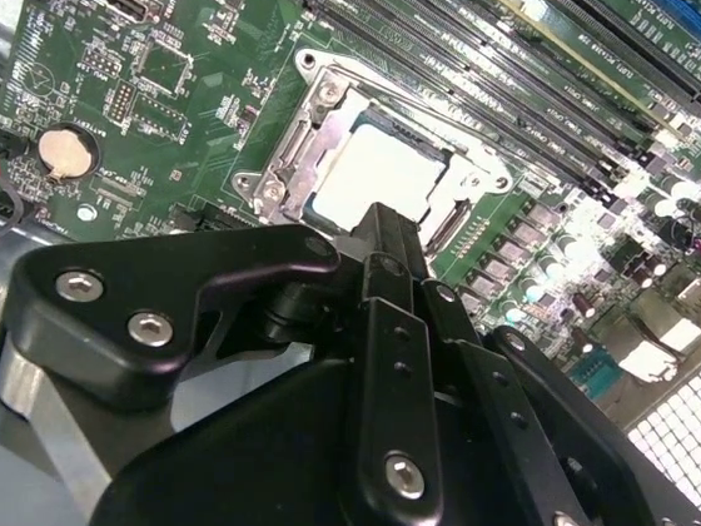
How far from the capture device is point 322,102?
0.19 meters

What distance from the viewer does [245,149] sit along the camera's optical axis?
20.5 cm

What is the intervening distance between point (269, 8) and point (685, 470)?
252mm

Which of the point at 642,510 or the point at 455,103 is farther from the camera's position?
the point at 455,103

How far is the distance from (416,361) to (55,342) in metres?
0.06

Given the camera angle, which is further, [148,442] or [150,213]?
[150,213]

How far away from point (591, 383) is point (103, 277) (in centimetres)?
25.8

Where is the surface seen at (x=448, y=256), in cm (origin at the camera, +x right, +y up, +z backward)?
(4.6, 0.3, -23.2)

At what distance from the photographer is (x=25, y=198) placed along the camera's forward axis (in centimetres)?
21.2

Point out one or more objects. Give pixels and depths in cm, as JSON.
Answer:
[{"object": "cpu", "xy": [378, 178], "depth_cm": 20.3}]

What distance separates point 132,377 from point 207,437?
13 mm

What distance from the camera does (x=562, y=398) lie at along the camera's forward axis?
0.10 meters

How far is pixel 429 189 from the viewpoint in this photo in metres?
0.21

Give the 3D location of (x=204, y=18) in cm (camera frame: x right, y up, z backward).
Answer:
(-5.4, 9.0, -18.0)

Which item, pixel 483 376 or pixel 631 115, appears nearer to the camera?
pixel 483 376

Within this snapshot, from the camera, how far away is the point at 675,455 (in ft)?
0.71

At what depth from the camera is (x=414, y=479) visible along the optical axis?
0.06 metres

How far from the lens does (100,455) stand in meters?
0.06
